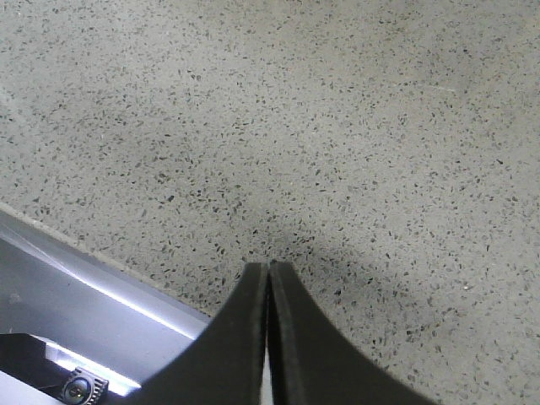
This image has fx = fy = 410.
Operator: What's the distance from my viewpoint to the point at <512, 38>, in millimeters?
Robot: Estimated at 294 mm.
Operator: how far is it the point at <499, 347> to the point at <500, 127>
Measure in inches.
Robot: Estimated: 5.2 in.
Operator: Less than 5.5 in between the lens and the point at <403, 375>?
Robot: Nope
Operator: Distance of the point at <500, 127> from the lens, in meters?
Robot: Roughly 0.260 m.
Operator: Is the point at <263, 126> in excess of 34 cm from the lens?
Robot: Nope
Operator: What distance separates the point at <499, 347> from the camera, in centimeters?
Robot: The point at <499, 347> sits about 20.5 cm away.
